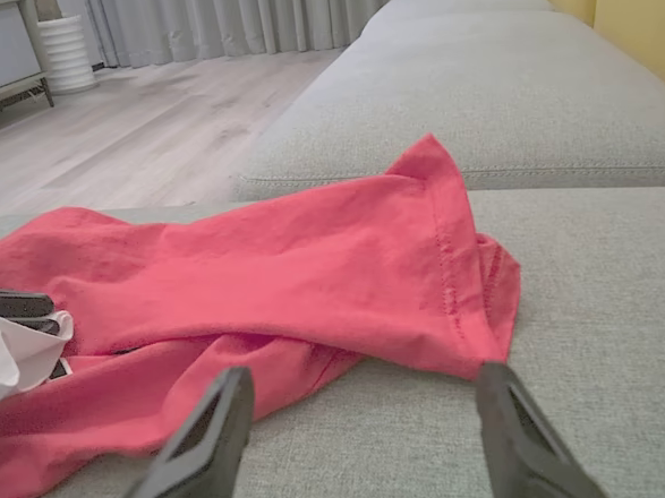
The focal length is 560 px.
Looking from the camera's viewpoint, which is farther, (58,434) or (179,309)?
(179,309)

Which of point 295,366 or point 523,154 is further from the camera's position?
point 523,154

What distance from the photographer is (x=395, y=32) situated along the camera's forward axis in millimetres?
1272

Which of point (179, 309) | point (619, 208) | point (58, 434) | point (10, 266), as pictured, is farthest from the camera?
point (619, 208)

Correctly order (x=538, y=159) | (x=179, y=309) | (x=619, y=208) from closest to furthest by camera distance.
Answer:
1. (x=179, y=309)
2. (x=619, y=208)
3. (x=538, y=159)

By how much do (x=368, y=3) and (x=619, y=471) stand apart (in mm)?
3636

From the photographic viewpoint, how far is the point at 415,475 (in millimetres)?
176

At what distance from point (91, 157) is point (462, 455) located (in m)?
2.098

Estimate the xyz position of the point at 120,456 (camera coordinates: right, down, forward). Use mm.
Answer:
(-78, 76, 199)

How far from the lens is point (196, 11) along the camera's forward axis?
369.5 cm

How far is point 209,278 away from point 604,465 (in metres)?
0.181

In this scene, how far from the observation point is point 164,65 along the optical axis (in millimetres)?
3820

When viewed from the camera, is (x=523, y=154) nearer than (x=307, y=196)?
No

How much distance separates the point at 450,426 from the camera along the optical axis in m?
0.193

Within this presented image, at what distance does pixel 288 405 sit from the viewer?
0.210 m

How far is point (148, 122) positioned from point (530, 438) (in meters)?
2.515

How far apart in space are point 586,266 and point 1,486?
0.892 ft

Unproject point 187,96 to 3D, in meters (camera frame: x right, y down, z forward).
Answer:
(-0.678, -0.704, 2.791)

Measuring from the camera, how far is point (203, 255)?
28.7 cm

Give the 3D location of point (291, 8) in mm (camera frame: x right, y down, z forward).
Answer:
(-237, -1416, 3583)

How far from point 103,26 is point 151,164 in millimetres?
2396

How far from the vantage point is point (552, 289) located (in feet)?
0.862

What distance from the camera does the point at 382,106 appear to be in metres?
0.691
